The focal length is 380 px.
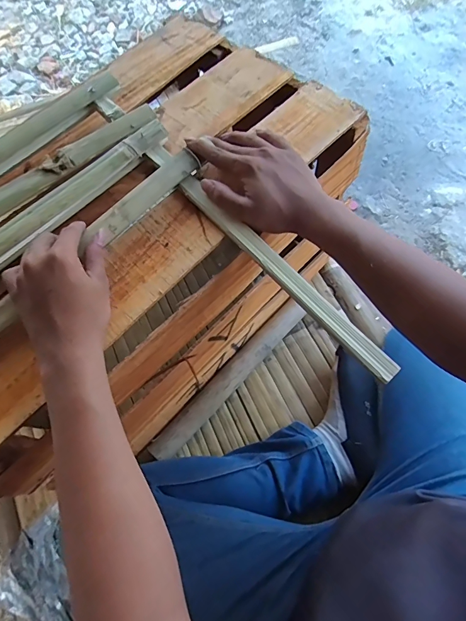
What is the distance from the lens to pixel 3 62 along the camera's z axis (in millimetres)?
1973

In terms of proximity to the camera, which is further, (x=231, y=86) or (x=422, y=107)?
(x=422, y=107)

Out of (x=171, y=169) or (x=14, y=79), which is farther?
(x=14, y=79)

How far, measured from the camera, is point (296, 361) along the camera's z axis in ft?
2.363

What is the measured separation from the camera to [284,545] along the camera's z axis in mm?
502

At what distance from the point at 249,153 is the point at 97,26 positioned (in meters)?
2.194

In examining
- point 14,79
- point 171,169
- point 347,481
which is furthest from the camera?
point 14,79

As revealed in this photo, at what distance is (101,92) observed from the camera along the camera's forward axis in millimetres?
469

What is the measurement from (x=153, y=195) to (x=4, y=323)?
0.650 ft

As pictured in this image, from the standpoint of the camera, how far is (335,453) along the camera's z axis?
0.596 m

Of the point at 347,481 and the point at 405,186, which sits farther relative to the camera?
the point at 405,186

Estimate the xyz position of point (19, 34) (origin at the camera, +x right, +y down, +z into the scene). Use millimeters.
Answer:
(-1149, -1481, 2029)

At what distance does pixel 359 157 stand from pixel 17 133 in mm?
430

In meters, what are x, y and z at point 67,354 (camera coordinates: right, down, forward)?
(-0.143, 0.038, 0.325)

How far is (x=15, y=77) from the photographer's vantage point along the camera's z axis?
192.6 centimetres

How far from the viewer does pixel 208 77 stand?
1.664ft

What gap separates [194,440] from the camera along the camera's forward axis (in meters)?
0.678

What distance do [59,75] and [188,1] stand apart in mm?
792

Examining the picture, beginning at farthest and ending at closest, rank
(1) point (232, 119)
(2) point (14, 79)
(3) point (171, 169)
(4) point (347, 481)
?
1. (2) point (14, 79)
2. (4) point (347, 481)
3. (1) point (232, 119)
4. (3) point (171, 169)

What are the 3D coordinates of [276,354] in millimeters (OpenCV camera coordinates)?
(83, 86, 727)

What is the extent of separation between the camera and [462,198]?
151.7 cm

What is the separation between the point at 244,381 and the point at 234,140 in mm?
425

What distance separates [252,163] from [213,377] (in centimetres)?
40.2
